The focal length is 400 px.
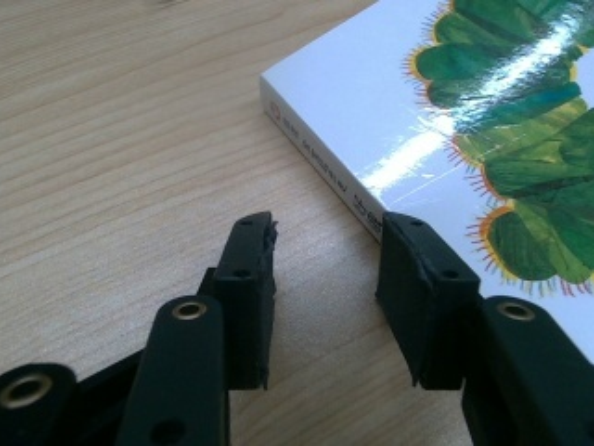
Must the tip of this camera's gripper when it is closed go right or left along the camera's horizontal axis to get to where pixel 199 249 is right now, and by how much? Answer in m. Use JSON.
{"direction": "left", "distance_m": 0.035}

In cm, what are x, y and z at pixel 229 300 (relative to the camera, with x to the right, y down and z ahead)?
(-1.2, 1.4, 7.2)

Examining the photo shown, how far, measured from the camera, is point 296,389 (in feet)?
0.317

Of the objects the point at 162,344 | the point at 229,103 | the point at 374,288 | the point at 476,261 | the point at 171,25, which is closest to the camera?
the point at 162,344

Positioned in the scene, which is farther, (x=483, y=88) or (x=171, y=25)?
(x=171, y=25)

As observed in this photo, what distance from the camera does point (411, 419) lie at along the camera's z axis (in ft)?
0.307

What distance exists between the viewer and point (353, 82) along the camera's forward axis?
117 mm

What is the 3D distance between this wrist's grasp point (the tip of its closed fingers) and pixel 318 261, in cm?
0.4

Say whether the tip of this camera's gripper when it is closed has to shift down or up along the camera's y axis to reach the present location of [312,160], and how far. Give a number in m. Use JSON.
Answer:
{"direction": "up", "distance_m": 0.028}

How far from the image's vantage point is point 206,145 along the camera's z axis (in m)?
0.137

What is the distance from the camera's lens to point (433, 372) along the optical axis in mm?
72

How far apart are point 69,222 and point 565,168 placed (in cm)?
13.6

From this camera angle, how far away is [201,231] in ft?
0.392

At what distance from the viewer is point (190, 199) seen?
4.94 inches

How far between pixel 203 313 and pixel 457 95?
8.5 cm

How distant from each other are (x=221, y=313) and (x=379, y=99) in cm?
7.4

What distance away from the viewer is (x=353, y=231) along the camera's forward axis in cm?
12.0

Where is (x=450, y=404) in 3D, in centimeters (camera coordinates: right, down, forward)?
(3.6, 4.3, 9.5)

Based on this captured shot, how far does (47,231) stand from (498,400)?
12.3cm

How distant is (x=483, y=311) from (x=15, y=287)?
117 mm

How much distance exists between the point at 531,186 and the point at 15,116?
0.168 meters

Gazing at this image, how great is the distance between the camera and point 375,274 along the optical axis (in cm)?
11.3

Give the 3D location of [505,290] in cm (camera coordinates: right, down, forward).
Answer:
(4.4, 1.4, 8.6)

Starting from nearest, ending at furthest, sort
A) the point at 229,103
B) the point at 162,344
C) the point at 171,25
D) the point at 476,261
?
the point at 162,344 < the point at 476,261 < the point at 229,103 < the point at 171,25

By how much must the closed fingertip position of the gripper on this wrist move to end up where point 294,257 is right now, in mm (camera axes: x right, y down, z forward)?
(-8, 2, 2)

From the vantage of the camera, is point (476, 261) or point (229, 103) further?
point (229, 103)

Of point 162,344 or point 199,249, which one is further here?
point 199,249
